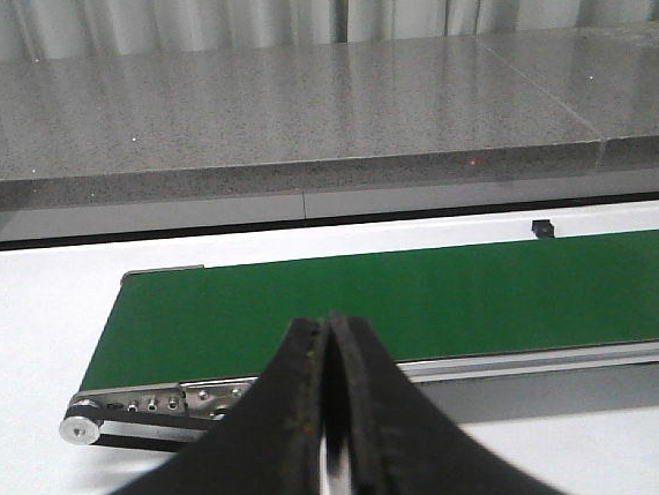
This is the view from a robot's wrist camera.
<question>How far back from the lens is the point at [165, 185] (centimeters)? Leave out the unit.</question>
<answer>69.5</answer>
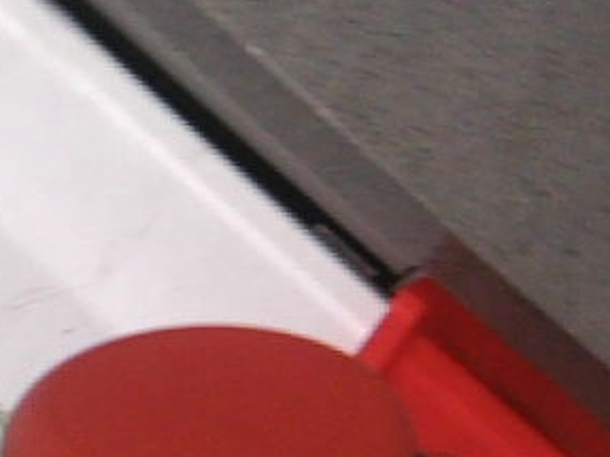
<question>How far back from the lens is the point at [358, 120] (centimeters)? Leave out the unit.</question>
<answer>44.4</answer>
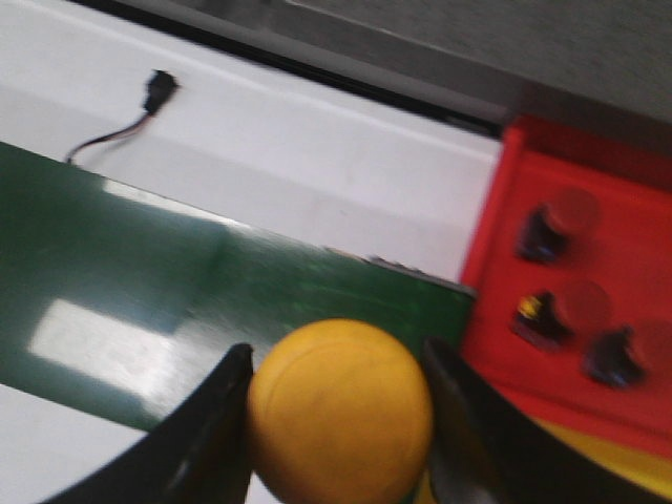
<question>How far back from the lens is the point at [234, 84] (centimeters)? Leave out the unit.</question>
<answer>48.3</answer>
